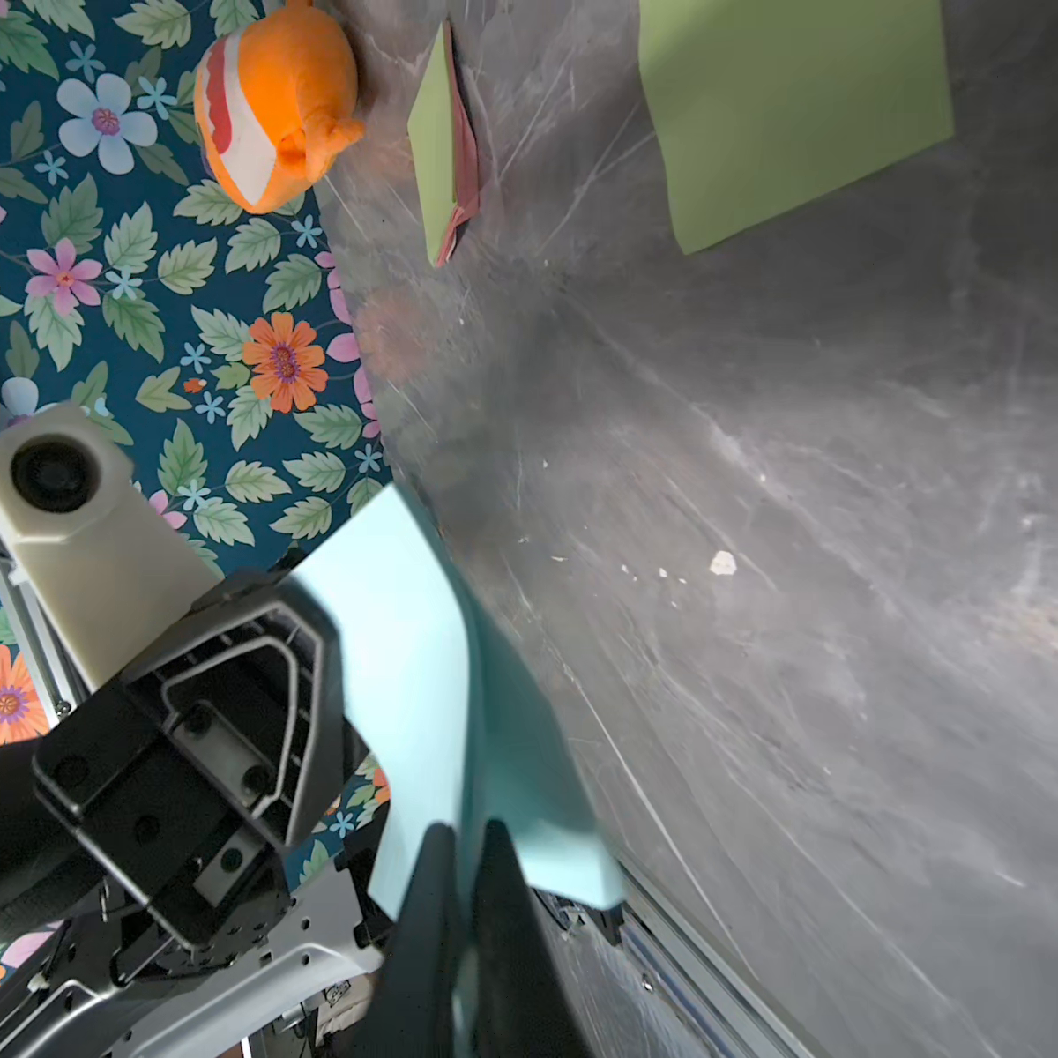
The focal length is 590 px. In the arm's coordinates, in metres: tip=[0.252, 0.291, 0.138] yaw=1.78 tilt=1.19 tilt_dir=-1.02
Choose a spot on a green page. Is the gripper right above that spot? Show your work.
Green page: at (797, 93)
Where the gripper would land: (995, 596)
Offset right in the image ~ -0.090 m
Offset up in the image ~ 0.071 m
Image right, in the arm's axes = (cos(yaw), sin(yaw)) = (cos(1.78), sin(1.78)) = (-0.208, 0.978)
Image up, in the arm's axes = (-sin(yaw), cos(yaw)) = (-0.978, -0.208)
Move = offset right * image right + offset up * image up = -0.090 * (-0.208, 0.978) + 0.071 * (-0.978, -0.208) = (-0.051, -0.103) m
New position = tip + move = (0.252, 0.291) + (-0.051, -0.103) = (0.201, 0.188) m
Distance to move = sqrt((-0.051)**2 + (-0.103)**2) = 0.115 m
Lined up (within 0.02 m)? 0.115 >= 0.02, so no
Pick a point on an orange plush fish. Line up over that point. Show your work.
Orange plush fish: at (274, 75)
Where the gripper would land: (995, 596)
Offset right in the image ~ -0.432 m
Offset up in the image ~ 0.024 m
Image right, in the arm's axes = (cos(yaw), sin(yaw)) = (cos(1.78), sin(1.78)) = (-0.208, 0.978)
Image up, in the arm's axes = (-sin(yaw), cos(yaw)) = (-0.978, -0.208)
Move = offset right * image right + offset up * image up = -0.432 * (-0.208, 0.978) + 0.024 * (-0.978, -0.208) = (0.066, -0.427) m
New position = tip + move = (0.252, 0.291) + (0.066, -0.427) = (0.318, -0.136) m
Distance to move = sqrt(0.066**2 + (-0.427)**2) = 0.432 m
Lined up before moving (within 0.02 m)? 0.432 >= 0.02, so no
